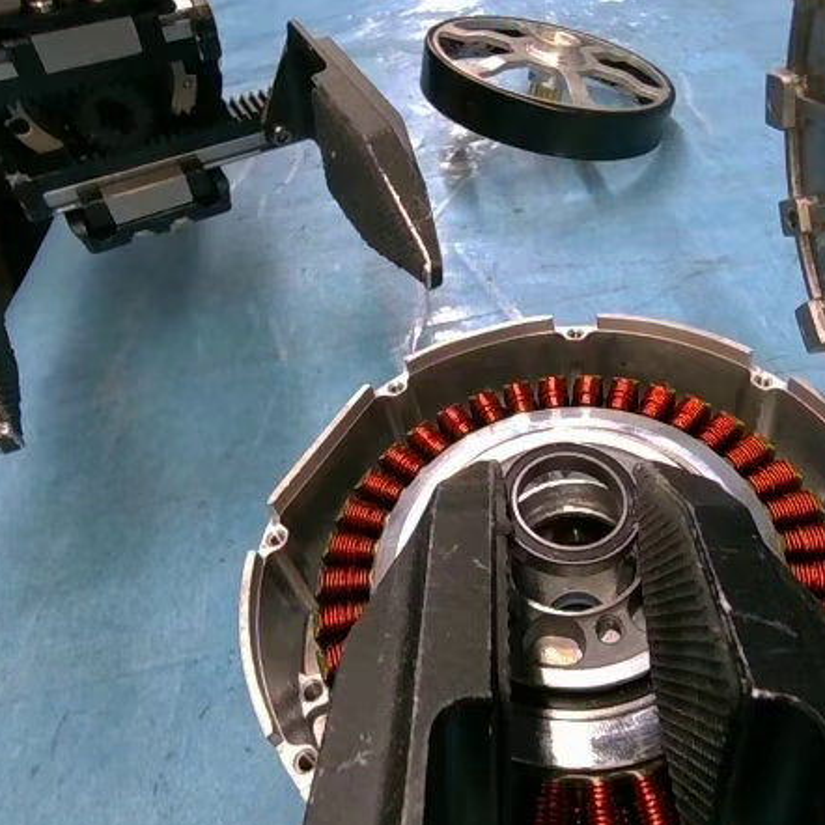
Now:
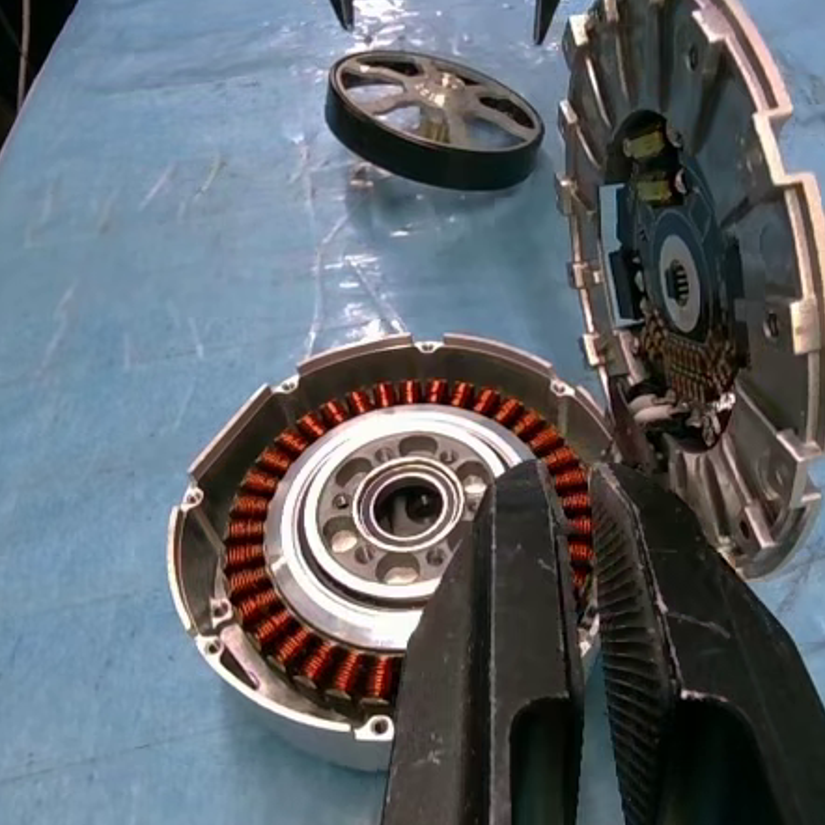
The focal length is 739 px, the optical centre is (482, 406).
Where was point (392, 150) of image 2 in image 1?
[502, 115]
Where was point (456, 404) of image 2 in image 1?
[617, 406]
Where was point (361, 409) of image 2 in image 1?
[490, 416]
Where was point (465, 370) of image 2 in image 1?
[625, 362]
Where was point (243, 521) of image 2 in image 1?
[342, 569]
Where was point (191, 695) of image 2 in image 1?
[276, 806]
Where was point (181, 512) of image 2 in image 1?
[260, 558]
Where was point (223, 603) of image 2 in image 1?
[314, 681]
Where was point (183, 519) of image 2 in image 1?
[262, 568]
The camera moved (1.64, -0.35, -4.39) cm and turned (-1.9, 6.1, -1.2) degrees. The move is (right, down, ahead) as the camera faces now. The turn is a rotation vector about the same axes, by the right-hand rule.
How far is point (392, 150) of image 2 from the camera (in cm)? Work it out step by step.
Match in image 1: (502, 115)
Lens distortion: small
Without the rotation = (502, 115) rotated by (1.9, -6.1, 1.2) degrees = (429, 85)
Parallax in y = 85 - 150 = -65 px
Pixels from centre = 85 - 406 = -321 px
Depth = (focal length * move down - pixels from centre * move ahead) / parallax = (739 * (-0.35) - (-321) * (-4.39)) / (-65) = (-258.65 - 1409.19) / (-65) = -1667.84 / (-65) = 25.7 cm
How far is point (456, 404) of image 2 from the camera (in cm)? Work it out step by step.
Match in image 1: (617, 406)
Lens distortion: small
Without the rotation = (617, 406) rotated by (1.9, -6.1, 1.2) degrees = (537, 384)
Parallax in x = 537 - 456 = 81 px
Pixels from centre = 537 - 482 = 55 px
Depth = (focal length * move right - pixels from centre * move ahead) / parallax = (739 * 1.64 - 55 * (-4.39)) / 81 = (1211.96 - (-241.45)) / 81 = 1453.41 / 81 = 17.9 cm
